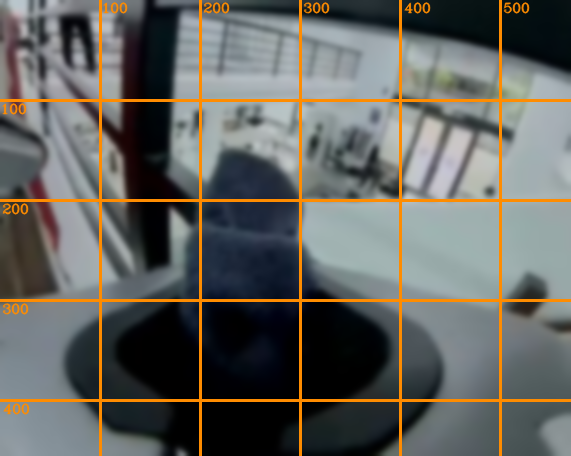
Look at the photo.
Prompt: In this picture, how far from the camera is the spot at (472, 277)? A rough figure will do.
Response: 1.5 m

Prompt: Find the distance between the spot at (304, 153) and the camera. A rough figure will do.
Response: 8.1 m

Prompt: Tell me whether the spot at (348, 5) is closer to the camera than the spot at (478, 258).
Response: yes

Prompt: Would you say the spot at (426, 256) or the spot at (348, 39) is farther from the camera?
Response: the spot at (348, 39)

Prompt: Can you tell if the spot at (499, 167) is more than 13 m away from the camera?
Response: no

